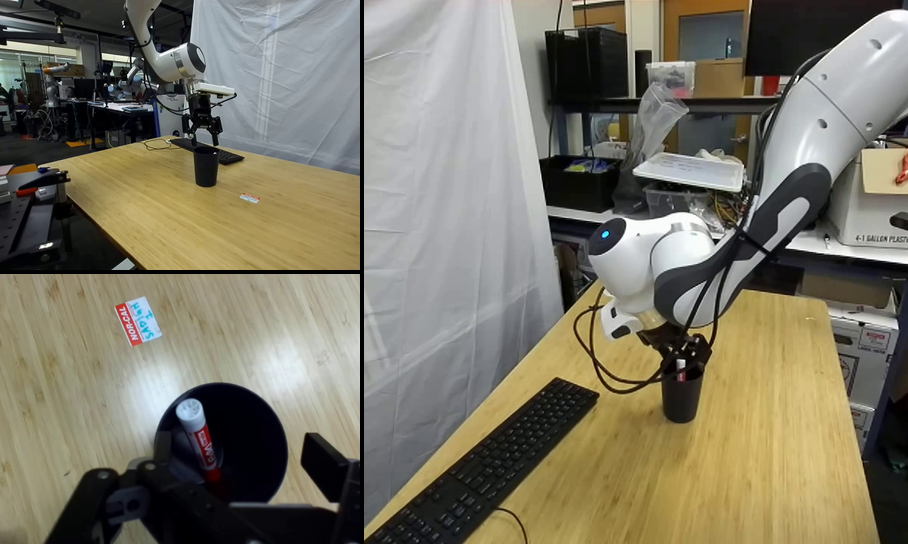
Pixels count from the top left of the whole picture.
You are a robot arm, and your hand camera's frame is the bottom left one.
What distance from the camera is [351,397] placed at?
0.316 metres

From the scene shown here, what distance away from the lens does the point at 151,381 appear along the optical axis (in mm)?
297

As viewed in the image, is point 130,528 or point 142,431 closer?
point 130,528

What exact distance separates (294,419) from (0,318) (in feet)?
1.087

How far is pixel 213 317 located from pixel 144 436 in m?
0.156

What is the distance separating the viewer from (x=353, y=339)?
0.330 meters

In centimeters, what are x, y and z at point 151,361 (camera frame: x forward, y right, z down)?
(30.1, -3.1, -5.2)

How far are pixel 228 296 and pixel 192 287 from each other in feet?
0.143

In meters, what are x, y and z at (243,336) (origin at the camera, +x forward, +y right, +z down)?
(0.317, 0.074, -0.084)

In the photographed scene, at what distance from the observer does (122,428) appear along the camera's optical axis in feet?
0.937

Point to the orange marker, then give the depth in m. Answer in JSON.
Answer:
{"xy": [201, 439], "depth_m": 0.206}

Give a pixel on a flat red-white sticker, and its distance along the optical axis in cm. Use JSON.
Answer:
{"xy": [137, 321], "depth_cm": 30.7}

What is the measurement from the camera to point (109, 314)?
0.304 m

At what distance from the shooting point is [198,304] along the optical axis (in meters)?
0.318

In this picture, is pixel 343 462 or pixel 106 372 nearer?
pixel 343 462

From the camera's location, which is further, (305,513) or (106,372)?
(106,372)

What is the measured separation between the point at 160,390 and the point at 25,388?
135 mm

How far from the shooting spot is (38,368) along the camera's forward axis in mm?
287

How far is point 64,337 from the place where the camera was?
0.967 ft
